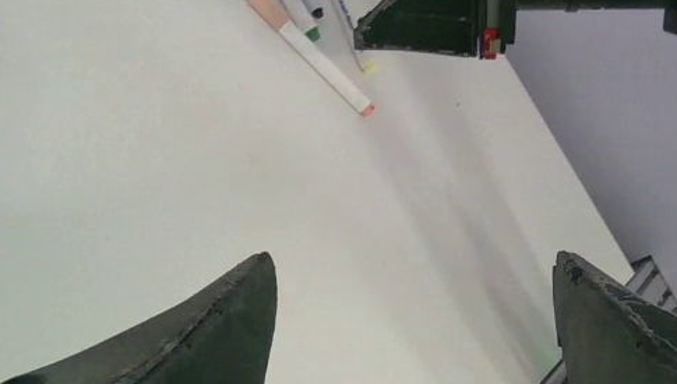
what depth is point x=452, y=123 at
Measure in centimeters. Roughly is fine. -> 56
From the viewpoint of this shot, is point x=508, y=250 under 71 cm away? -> yes
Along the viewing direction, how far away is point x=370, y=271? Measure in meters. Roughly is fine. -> 0.40
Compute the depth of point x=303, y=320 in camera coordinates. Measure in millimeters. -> 346
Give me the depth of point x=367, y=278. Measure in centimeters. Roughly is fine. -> 39
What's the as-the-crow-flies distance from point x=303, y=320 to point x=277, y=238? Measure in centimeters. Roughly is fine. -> 5
